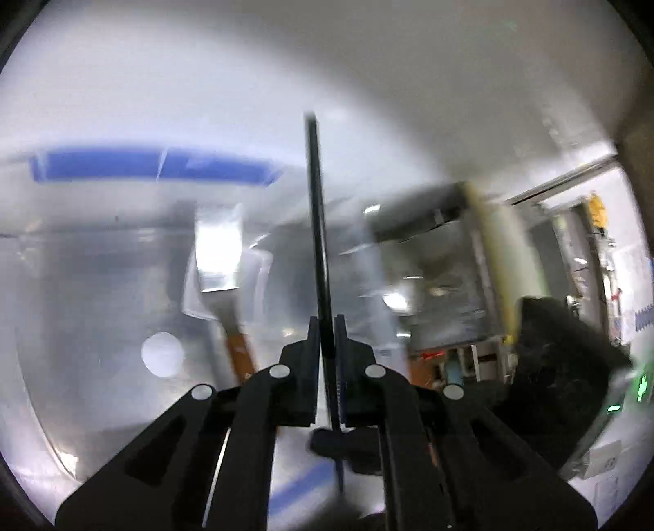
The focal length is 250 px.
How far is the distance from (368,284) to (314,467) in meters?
0.268

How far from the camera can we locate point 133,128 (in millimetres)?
110

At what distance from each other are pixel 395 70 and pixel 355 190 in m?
0.180

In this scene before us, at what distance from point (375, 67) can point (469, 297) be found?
37.3cm

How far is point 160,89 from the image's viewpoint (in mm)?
95

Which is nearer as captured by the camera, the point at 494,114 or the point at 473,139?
the point at 494,114

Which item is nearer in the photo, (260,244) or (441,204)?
(260,244)

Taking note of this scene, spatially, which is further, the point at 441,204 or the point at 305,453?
the point at 441,204

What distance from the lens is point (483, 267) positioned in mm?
354

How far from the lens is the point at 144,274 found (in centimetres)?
21.1

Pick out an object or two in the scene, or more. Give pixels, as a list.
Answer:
- thin black utensil (317,213)

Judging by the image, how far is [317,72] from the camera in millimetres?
125

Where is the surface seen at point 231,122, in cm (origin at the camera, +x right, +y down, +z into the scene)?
(-6.5, -9.9, 14.6)

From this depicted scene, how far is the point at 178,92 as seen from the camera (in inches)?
4.09

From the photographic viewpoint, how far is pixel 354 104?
162 millimetres

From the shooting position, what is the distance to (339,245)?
1.127 feet

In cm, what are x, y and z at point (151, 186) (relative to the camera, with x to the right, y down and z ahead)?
(-15.0, -6.7, 17.2)

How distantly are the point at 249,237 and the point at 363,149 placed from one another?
0.179 meters
